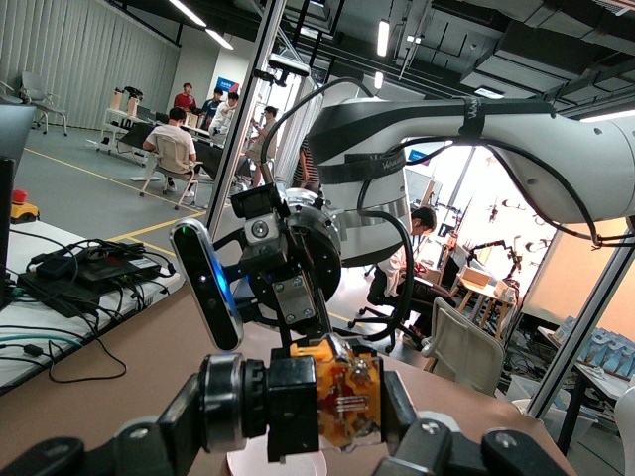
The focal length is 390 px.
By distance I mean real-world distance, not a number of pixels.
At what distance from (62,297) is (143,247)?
13.73 inches

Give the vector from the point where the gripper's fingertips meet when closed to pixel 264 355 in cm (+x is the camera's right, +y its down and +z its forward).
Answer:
(-13.9, 23.8, 85.4)

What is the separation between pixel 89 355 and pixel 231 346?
651 mm

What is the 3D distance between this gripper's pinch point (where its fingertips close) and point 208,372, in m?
0.042

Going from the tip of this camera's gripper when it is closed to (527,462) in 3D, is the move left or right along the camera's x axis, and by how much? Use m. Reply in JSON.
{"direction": "right", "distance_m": 0.061}

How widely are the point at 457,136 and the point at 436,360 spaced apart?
5.228 ft

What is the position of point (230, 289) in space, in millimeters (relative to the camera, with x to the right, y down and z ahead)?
(-72, 37, 306)

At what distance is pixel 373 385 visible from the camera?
139mm

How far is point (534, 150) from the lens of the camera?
36.3 cm

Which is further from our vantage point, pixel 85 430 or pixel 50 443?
pixel 85 430

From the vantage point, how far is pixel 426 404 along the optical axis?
1.059 m

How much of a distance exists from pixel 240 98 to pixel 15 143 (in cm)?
56.2

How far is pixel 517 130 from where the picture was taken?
1.183 feet

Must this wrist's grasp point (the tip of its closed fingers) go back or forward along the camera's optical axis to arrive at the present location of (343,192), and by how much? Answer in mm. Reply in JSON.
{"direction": "forward", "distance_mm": 217}

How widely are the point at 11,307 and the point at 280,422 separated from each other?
3.213 ft

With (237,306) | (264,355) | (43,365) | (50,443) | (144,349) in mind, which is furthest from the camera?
(264,355)

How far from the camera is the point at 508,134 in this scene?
36.3 centimetres

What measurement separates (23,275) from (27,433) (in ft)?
1.591

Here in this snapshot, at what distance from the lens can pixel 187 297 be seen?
1.173 metres

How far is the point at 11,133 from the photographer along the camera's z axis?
88.8 centimetres

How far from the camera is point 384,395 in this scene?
13.9 centimetres

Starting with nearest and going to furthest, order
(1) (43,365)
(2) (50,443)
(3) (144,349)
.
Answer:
(2) (50,443) < (1) (43,365) < (3) (144,349)

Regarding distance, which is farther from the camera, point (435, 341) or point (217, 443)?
point (435, 341)

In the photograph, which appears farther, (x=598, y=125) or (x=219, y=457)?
(x=219, y=457)

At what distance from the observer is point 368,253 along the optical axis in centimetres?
39.5

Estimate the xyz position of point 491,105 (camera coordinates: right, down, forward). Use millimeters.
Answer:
(161, -129, 360)

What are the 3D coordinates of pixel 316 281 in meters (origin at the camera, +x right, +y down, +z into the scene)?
(-0.004, 0.033, 0.325)
